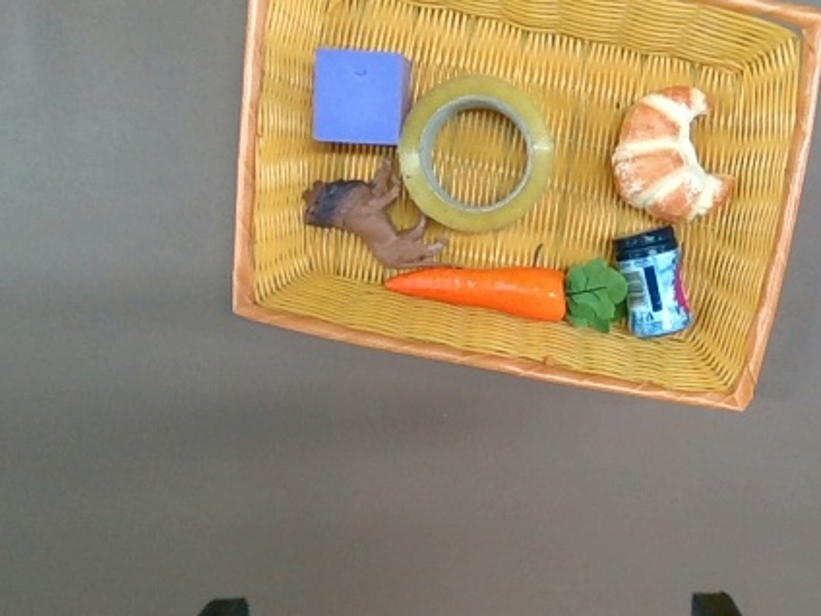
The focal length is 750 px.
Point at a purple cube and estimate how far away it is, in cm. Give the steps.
Pixel: (361, 88)
Endpoints: (314, 96), (409, 96)
Apparent span = 409 − 314 = 95 px
Actual span ≈ 6.5 cm
Distance from the camera = focal length × actual span / apparent span = 750 × 6.5 / 95 = 51.3 cm
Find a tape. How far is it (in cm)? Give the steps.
Pixel: (465, 93)
Endpoints: (476, 76), (476, 231)
Apparent span = 231 − 76 = 155 px
Actual span ≈ 11.2 cm
Distance from the camera = focal length × actual span / apparent span = 750 × 11.2 / 155 = 54.2 cm
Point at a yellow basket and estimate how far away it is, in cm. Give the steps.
Pixel: (585, 35)
Endpoints: (242, 112), (794, 212)
Apparent span = √((794 − 242)² + (212 − 112)²) = 561 px
Actual span ≈ 38.8 cm
Distance from the camera = focal length × actual span / apparent span = 750 × 38.8 / 561 = 51.9 cm
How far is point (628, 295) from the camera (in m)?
0.562
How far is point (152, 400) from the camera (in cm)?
61.3
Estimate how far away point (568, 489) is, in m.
0.619
